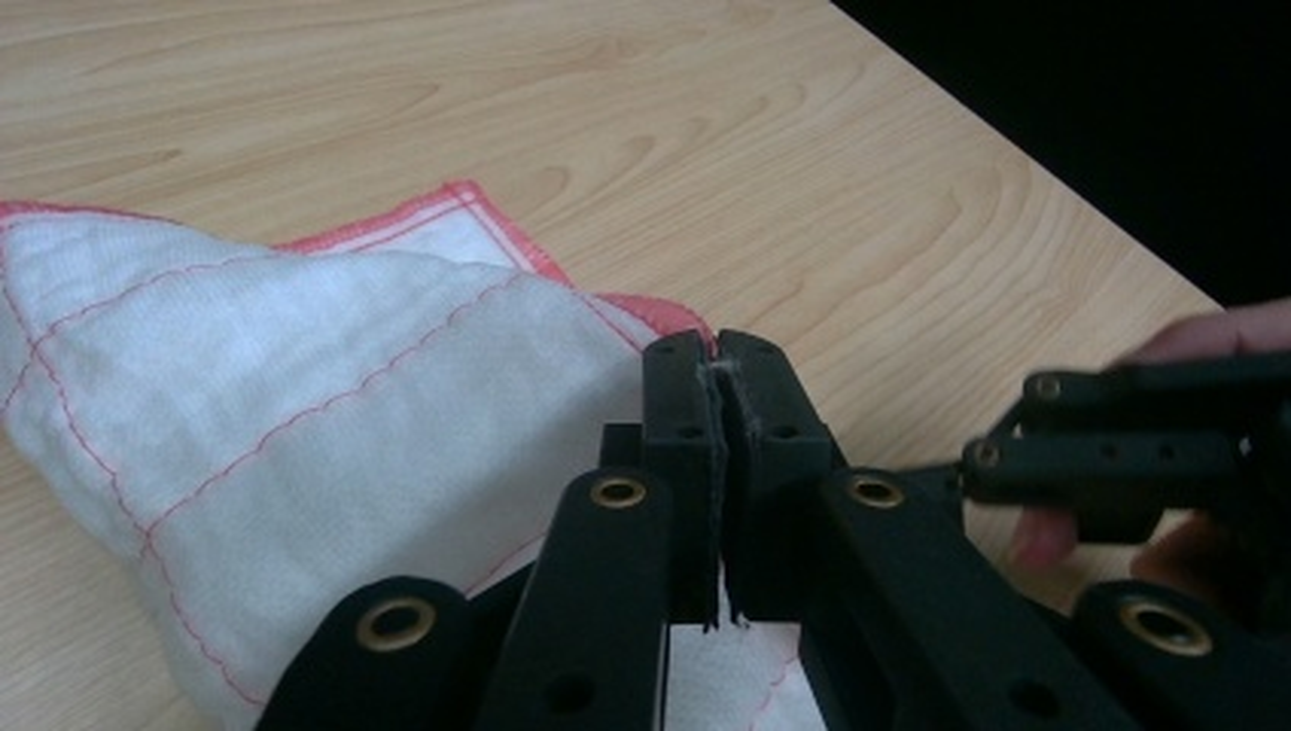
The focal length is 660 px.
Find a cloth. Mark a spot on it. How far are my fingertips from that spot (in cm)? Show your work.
Where the fingertips would meet: pixel (702, 409), depth ≈ 11.4 cm
Cloth: pixel (306, 412), depth ≈ 15.3 cm
Forward = object depth - fingertip depth = 15.3 - 11.4 = 3.9 cm
Right of the fingertips ≈ -8.9 cm
Down from the fingertips ≈ 0.3 cm
Total distance = sqrt(forward^2 + right^2 + down^2) = sqrt(3.9^2 + (-8.9)^2 + 0.3^2) = 9.7 cm
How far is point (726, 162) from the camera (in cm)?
29.8
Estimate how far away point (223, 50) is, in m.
0.248
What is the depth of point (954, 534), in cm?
6.5
